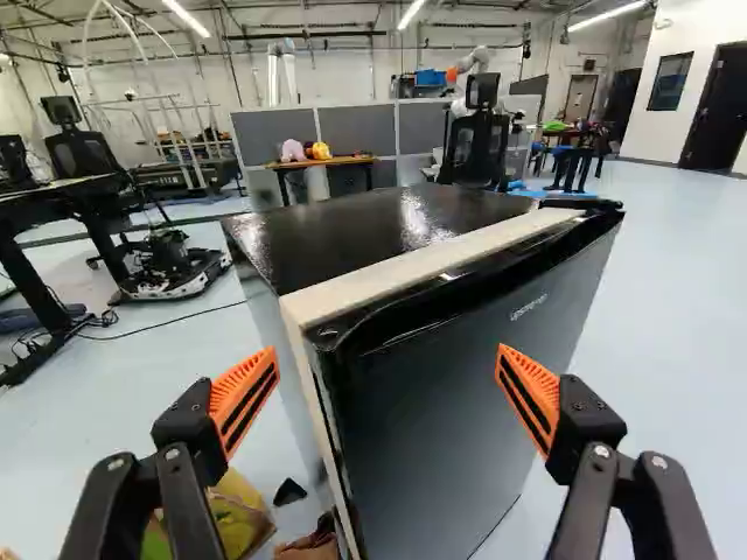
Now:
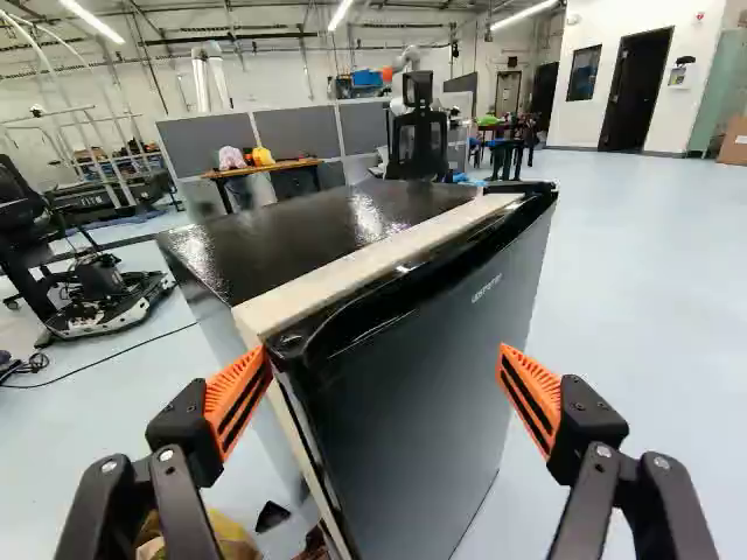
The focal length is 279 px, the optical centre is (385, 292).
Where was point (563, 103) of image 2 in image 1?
[642, 112]
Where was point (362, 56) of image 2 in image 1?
[428, 56]
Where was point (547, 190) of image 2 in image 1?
[612, 209]
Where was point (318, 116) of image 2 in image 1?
[377, 114]
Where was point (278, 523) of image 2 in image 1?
[295, 500]
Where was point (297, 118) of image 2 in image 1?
[357, 115]
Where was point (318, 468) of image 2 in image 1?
[337, 457]
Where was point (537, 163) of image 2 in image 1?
[606, 175]
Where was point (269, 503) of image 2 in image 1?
[288, 480]
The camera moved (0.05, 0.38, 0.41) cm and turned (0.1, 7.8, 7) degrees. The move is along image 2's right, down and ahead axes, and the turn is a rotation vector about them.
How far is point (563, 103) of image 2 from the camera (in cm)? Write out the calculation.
Match in image 1: (642, 112)
Lens distortion: too large to triangulate
Depth: about 627.0 cm
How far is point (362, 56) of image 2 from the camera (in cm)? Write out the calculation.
Match in image 1: (428, 56)
Lens distortion: small
Without the rotation = (428, 56) rotated by (-0.1, -7.8, -7) degrees = (361, 57)
Shift in x = 361 - 362 = -1 px, too small to triangulate
Depth: about 629.4 cm
